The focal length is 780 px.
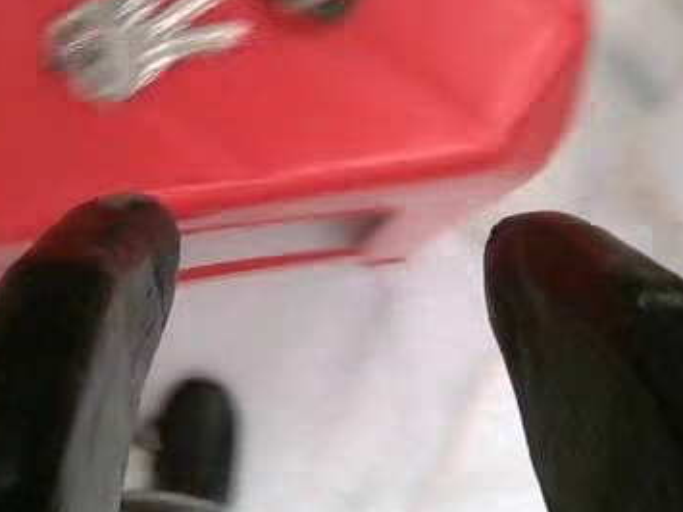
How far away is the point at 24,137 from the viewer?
21.4 cm

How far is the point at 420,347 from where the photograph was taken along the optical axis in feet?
2.16

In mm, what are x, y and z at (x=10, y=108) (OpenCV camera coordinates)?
(-96, -42, 213)

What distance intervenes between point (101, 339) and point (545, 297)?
4.7 cm

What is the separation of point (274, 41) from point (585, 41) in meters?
0.10

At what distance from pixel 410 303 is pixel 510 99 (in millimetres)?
435

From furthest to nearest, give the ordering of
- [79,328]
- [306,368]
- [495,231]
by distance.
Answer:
[306,368] → [495,231] → [79,328]

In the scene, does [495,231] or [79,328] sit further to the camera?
[495,231]

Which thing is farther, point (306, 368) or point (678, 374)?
point (306, 368)

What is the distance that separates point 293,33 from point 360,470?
49.7 cm

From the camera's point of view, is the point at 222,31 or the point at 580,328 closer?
the point at 580,328

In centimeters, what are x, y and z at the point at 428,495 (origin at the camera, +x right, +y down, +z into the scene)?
(6.8, 19.6, 66.3)

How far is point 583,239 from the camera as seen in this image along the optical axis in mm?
88

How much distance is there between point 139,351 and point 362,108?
0.16 metres

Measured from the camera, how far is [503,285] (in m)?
0.10

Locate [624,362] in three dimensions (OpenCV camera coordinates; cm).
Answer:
(2.4, 0.9, 7.0)

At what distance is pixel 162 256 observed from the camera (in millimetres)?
93

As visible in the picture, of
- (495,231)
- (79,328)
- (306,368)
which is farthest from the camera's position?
(306,368)

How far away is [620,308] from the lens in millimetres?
73

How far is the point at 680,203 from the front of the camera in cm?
70.6

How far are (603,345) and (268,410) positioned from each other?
58.9cm

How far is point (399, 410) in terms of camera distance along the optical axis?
25.90 inches

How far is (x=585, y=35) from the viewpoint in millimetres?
235
